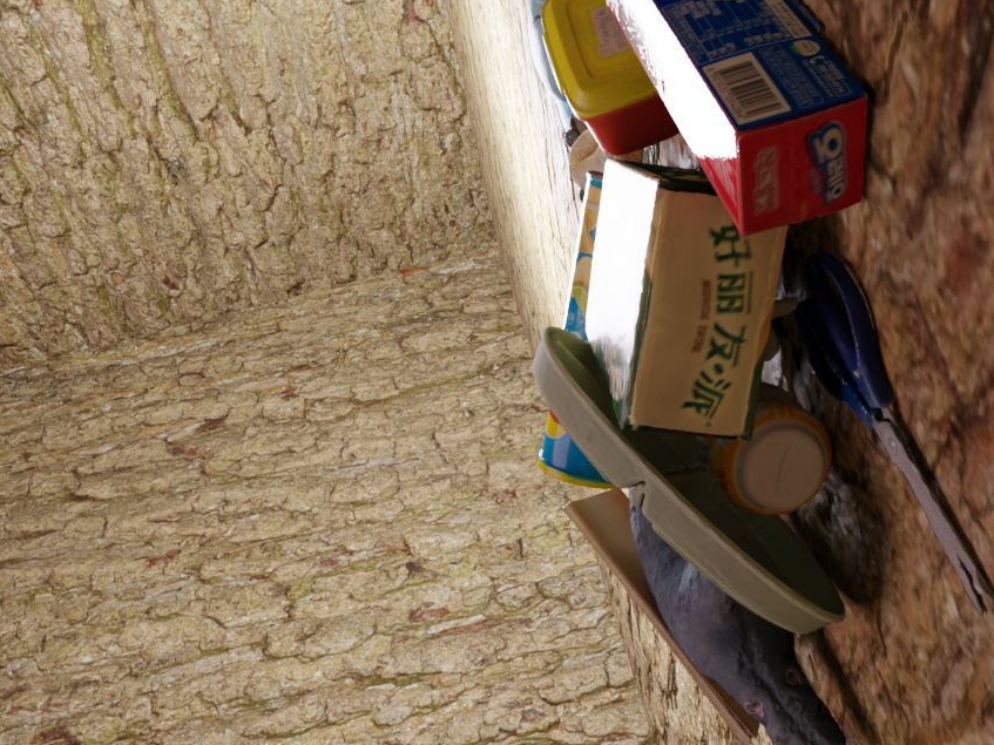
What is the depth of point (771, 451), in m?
0.567
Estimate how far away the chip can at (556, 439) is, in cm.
74.5
